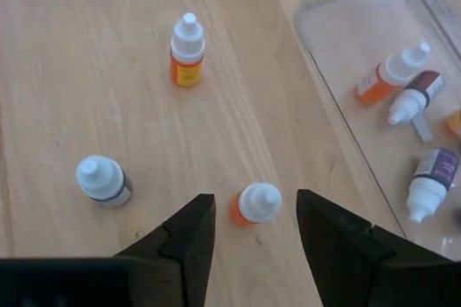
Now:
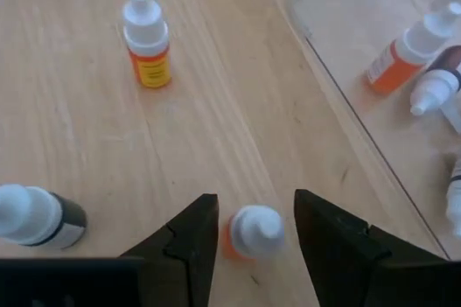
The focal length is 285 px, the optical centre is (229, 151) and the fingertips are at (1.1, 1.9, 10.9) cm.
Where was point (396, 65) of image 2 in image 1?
[379, 84]
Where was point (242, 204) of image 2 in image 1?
[251, 181]
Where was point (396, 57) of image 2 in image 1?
[379, 78]
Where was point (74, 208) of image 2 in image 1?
[127, 178]
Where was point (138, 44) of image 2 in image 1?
[180, 53]
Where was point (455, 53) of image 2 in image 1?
[425, 78]
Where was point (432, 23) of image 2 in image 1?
[407, 56]
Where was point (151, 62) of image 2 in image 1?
[188, 68]
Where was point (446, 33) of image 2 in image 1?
[418, 64]
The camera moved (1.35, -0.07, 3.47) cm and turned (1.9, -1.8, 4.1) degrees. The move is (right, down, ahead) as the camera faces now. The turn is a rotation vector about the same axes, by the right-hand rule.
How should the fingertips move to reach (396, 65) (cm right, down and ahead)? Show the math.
Match in image 1: (379, 84)
Lens distortion: small
Without the rotation = (379, 84) rotated by (-1.9, 1.8, -4.1) degrees = (384, 82)
Disparity in y = 82 - 65 = 17 px
Pixels from centre = 82 - 151 = -69 px
Depth = (focal length * move down - pixels from centre * move ahead) / disparity = (285 * (-0.07) - (-69) * 3.47) / 17 = (-19.95 - (-239.43)) / 17 = 219.48 / 17 = 12.9 cm
Right of the camera = (x - centre x) * depth / focal length = (396 - 229) * 12.9 / 285 = 7.6 cm
Down from the camera = (y - centre y) * depth / focal length = (65 - 151) * 12.9 / 285 = -3.9 cm
From the fingertips = (right, down, depth) - fingertips = (7.6, -3.9, 12.9) - (1.1, 1.9, 10.9) = (6.5, -5.8, 2.0) cm
Is that point where the fingertips would close? no
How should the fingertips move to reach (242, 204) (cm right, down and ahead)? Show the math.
Match in image 1: (251, 181)
Lens distortion: small
Without the rotation = (251, 181) rotated by (-1.9, 1.8, -4.1) degrees = (263, 189)
Disparity in x = 263 - 242 = 21 px
Pixels from centre = 263 - 229 = 34 px
Depth = (focal length * move right - pixels from centre * move ahead) / disparity = (285 * 1.35 - 34 * 3.47) / 21 = (384.75 - 117.98) / 21 = 266.77 / 21 = 12.7 cm
Right of the camera = (x - centre x) * depth / focal length = (242 - 229) * 12.7 / 285 = 0.6 cm
Down from the camera = (y - centre y) * depth / focal length = (204 - 151) * 12.7 / 285 = 2.4 cm
From the fingertips = (right, down, depth) - fingertips = (0.6, 2.4, 12.7) - (1.1, 1.9, 10.9) = (-0.5, 0.5, 1.8) cm
Is that point where the fingertips would close? maybe
